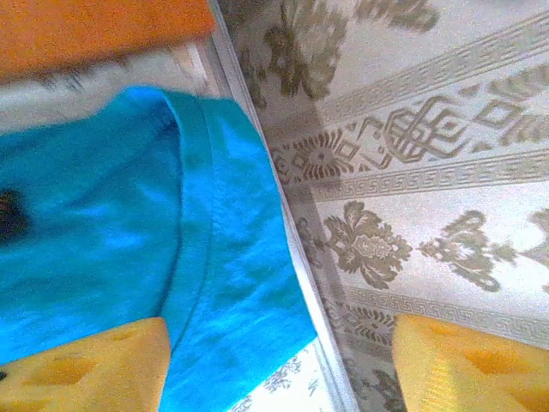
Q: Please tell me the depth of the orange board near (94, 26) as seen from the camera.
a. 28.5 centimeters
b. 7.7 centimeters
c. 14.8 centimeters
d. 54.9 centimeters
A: c
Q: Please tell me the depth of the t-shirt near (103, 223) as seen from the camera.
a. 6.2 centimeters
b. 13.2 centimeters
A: b
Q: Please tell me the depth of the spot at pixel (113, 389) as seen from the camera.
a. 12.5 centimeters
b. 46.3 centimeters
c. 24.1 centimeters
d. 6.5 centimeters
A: d
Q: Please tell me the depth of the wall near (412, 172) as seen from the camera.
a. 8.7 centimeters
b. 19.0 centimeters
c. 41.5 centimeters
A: b
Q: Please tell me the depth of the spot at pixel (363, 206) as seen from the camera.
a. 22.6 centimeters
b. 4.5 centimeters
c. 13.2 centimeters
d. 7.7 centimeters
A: a
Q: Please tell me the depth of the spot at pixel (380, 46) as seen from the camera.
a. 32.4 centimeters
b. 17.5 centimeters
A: b
